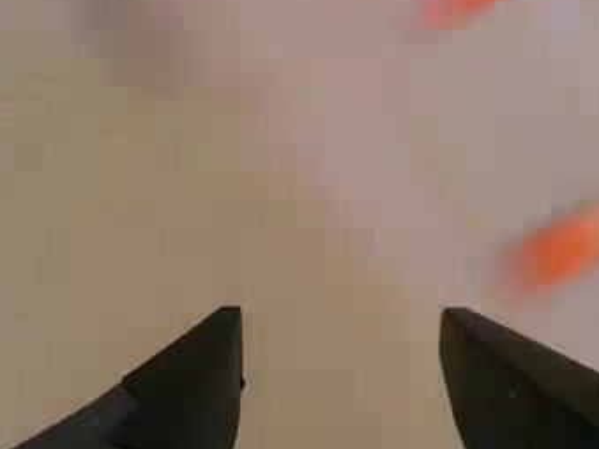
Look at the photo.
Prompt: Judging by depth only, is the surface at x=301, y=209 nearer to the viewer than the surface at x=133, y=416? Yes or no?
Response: No.

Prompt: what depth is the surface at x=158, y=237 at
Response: Approx. 8.3 inches.

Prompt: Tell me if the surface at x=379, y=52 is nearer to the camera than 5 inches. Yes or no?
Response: No.

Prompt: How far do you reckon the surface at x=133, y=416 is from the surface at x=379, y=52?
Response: Approx. 8.4 inches.

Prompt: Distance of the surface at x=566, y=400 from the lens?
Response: Approx. 2.7 inches.

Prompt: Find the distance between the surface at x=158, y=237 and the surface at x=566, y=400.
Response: Approx. 6.5 inches.

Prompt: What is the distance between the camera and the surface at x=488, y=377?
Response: Approx. 3.4 inches.

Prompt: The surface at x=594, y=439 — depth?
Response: Approx. 2.5 inches.

